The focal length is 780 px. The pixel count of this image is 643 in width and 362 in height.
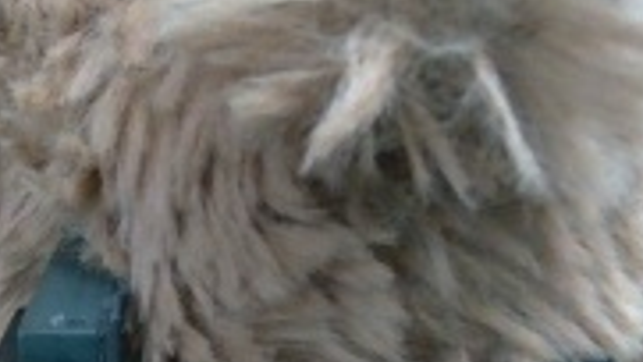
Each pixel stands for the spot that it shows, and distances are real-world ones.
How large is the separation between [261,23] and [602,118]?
0.033m

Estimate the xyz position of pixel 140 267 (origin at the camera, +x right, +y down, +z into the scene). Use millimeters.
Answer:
(-18, 9, 77)

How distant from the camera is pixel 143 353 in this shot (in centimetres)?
7.6

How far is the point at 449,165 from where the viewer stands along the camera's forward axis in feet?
0.244

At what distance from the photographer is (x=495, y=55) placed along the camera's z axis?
0.074 metres

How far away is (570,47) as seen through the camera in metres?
0.074

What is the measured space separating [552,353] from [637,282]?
0.012 metres

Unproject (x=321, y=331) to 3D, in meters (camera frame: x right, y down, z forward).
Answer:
(0.000, 0.015, 0.076)

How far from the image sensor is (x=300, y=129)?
74mm

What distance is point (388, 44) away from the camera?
7.3 centimetres

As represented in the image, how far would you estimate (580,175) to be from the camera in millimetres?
75

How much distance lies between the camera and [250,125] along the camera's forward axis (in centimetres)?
7.4

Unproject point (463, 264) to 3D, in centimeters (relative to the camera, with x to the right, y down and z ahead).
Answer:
(1.3, 0.8, 7.6)

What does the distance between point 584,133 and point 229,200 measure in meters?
0.033

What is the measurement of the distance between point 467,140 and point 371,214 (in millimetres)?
11

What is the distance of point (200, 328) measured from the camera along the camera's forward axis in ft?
0.248

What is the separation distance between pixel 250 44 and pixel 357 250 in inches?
0.88
